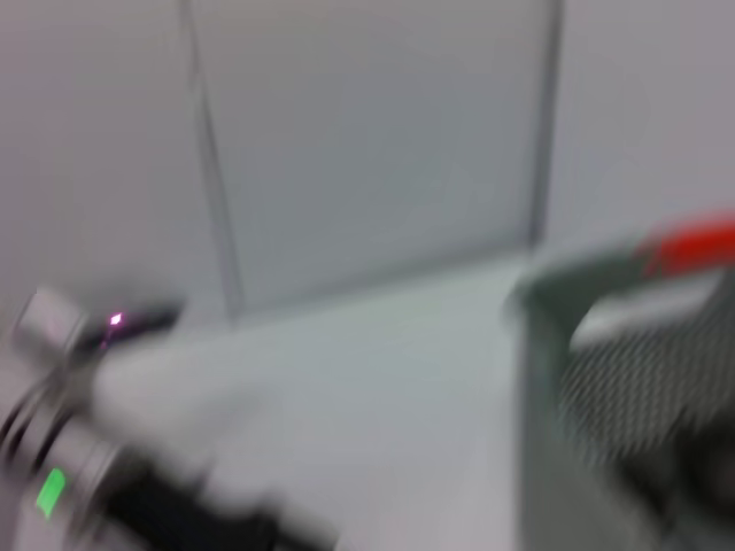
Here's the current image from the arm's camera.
(1) Can you tell how far the spot at pixel (159, 479) is from the camera? [mm] Format: JSON
Solution: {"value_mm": 439}
(2) Looking at this photo, what's the depth of the spot at pixel (215, 278)? [mm] Format: JSON
Solution: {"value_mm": 776}
(3) How far from the camera would you say the spot at pixel (315, 287) is? [mm] Format: JSON
Solution: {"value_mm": 823}
(4) Estimate how far from the lens the spot at pixel (424, 421) is. [mm] Format: JSON
Solution: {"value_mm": 638}
(5) Is the spot at pixel (201, 150) in excess of 900 millimetres from the lens? Format: JSON
Solution: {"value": false}
(6) Say the depth of the spot at pixel (312, 428). [mm] Format: JSON
Solution: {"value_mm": 643}
(7) Estimate the camera's range to the spot at pixel (249, 87). [mm] Format: JSON
Solution: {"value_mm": 702}
(8) Can you estimate how far the spot at pixel (249, 87) is from the spot at pixel (201, 150)? [mm] Format: JSON
Solution: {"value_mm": 81}
